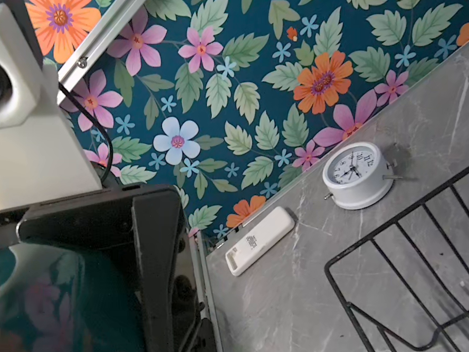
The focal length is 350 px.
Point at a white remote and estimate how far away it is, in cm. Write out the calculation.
Location: (259, 241)
Edges: (229, 268), (290, 212)
Apparent size = √((290 - 229)² + (268 - 212)²) = 83 px
True size ≈ 13.7 cm
Depth = focal length · true size / apparent size = 350 · 13.7 / 83 = 57.8 cm
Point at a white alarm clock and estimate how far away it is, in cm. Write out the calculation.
Location: (355, 174)
Edges: (340, 148), (375, 203)
Apparent size = √((375 - 340)² + (203 - 148)²) = 65 px
True size ≈ 9.3 cm
Depth = focal length · true size / apparent size = 350 · 9.3 / 65 = 50.1 cm
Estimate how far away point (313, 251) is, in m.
0.532
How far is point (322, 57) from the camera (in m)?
0.603
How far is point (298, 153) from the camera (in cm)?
69.6
